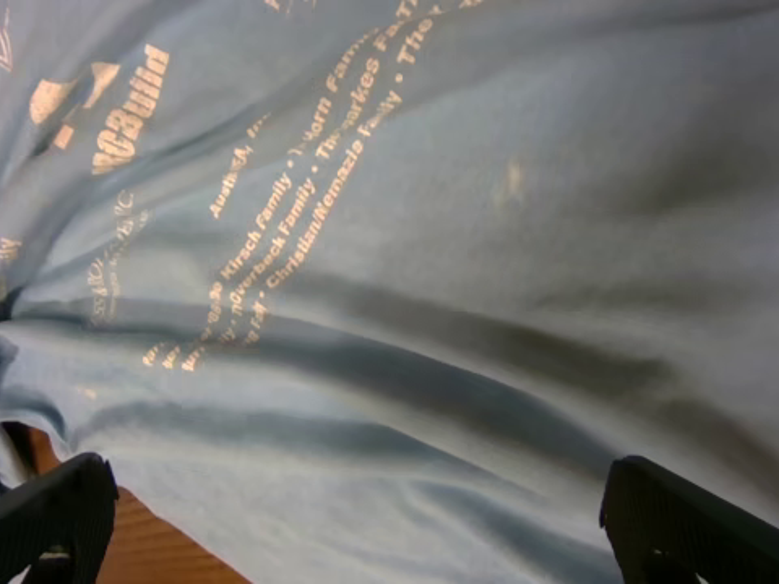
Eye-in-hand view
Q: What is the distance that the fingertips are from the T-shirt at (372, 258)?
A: 4 inches
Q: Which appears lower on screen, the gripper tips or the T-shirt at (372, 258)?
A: the gripper tips
